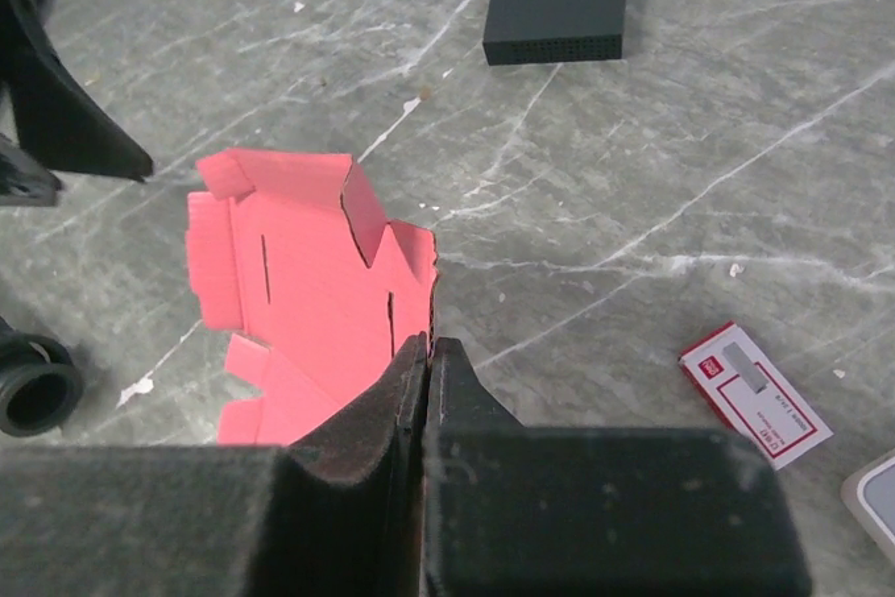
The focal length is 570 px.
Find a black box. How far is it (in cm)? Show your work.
Location: (558, 3)
Opposite edges: (488, 15), (624, 15)
Apparent span = 624 - 488 = 136 px
True span ≈ 9.9 cm
Depth = focal length * true span / apparent span = 570 * 9.9 / 136 = 41.5 cm
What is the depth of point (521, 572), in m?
0.029
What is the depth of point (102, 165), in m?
0.332
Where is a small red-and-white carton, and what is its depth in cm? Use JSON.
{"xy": [757, 402], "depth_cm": 29.6}
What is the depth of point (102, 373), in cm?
42.9
